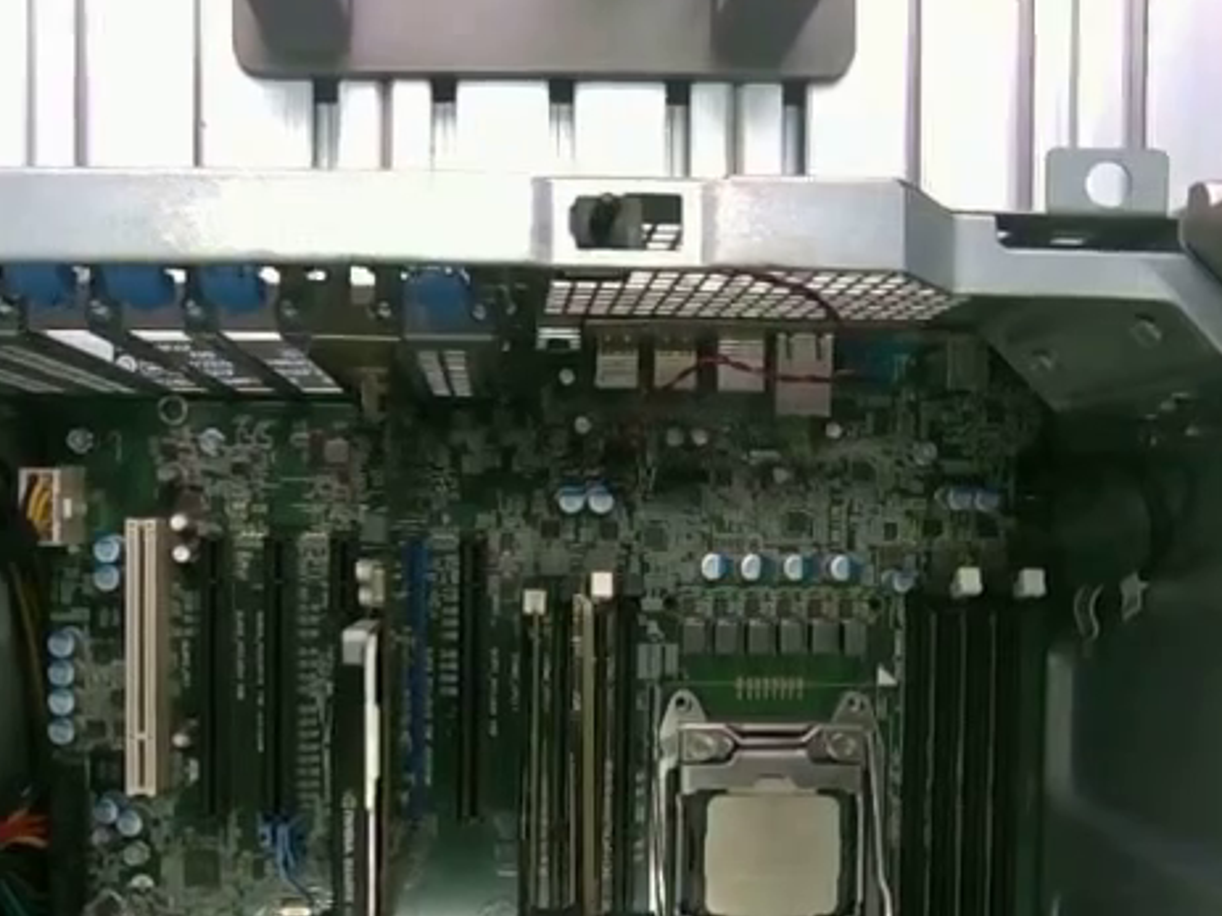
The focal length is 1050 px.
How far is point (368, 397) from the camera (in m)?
0.267
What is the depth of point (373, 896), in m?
0.266
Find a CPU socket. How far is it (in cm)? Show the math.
Pixel: (771, 885)
Endpoints: (653, 834), (882, 834)
Size in the image = 882 - 653 = 229 px
Real size ≈ 7.4 cm
Distance from the camera = focal length * real size / size in the image = 1050 * 7.4 / 229 = 33.9 cm
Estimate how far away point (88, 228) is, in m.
0.181
